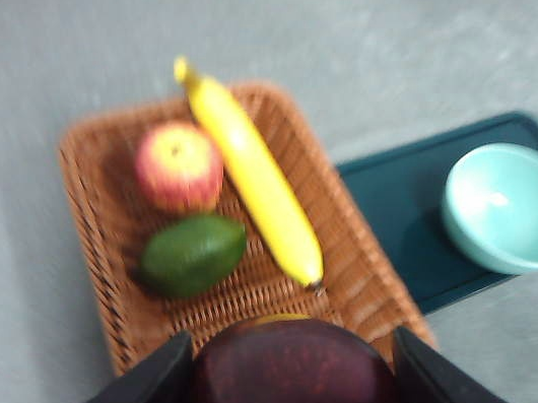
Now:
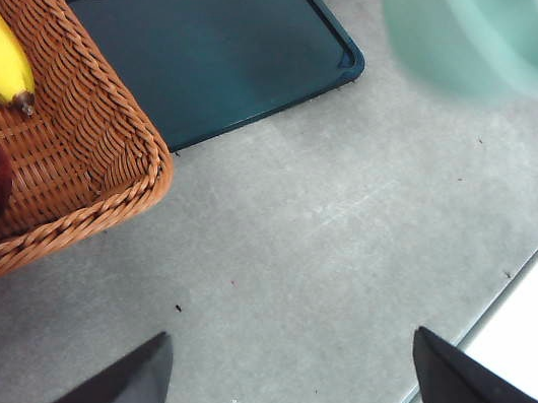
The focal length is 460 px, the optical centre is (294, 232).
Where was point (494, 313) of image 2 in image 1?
out of view
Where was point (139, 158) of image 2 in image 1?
hidden
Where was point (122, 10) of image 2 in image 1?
[381, 181]
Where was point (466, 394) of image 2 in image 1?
on the gripper
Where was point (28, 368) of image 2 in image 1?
out of view
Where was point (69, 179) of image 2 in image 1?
hidden
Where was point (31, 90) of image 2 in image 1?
[321, 275]
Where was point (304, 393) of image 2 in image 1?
out of view
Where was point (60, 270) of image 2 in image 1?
out of view
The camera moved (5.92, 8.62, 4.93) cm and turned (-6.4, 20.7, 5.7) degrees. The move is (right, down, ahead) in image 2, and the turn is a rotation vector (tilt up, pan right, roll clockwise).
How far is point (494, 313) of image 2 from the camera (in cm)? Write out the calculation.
In image 1: out of view, so can't triangulate
Estimated depth ≈ 42.8 cm
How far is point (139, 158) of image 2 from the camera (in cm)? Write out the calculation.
In image 1: hidden, so can't triangulate
Estimated depth ≈ 28.4 cm
